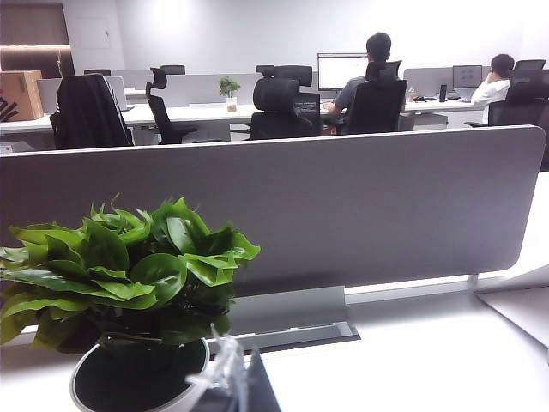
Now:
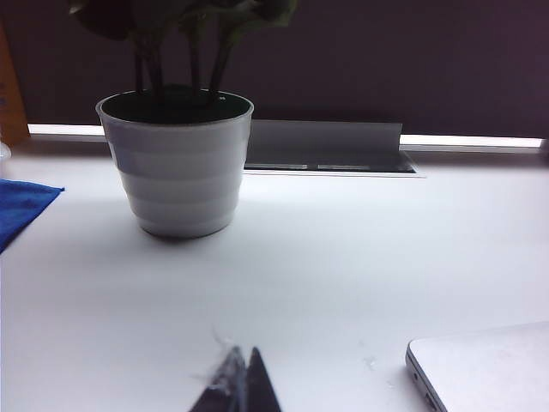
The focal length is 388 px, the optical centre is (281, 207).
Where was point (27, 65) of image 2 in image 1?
out of view
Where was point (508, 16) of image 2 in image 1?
[417, 192]
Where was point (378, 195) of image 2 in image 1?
[330, 380]
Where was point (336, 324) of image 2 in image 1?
out of view
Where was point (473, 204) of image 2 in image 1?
[412, 380]
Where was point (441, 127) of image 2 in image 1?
[379, 278]
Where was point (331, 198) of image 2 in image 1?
[289, 393]
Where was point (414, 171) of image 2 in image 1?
[360, 336]
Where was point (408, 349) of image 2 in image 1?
out of view
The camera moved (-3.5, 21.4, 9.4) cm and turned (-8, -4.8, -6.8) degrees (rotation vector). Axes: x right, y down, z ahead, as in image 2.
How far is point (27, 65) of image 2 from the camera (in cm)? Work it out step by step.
Match in image 1: out of view, so can't triangulate
Depth ~ 65.9 cm
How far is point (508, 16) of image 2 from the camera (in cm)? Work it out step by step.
Match in image 1: (417, 192)
Lens distortion: small
Corrected for the turn = (417, 192) rotated by (8, 4.8, 6.8) degrees = (461, 155)
Disparity in y = 155 - 16 = 139 px
Pixels from centre = 155 - 207 = -52 px
Depth = (focal length * move down - pixels from centre * move ahead) / disparity = (388 * 21.4 - (-52) * 9.4) / 139 = (8303.2 - (-488.8)) / 139 = 8792 / 139 = 63.3 cm
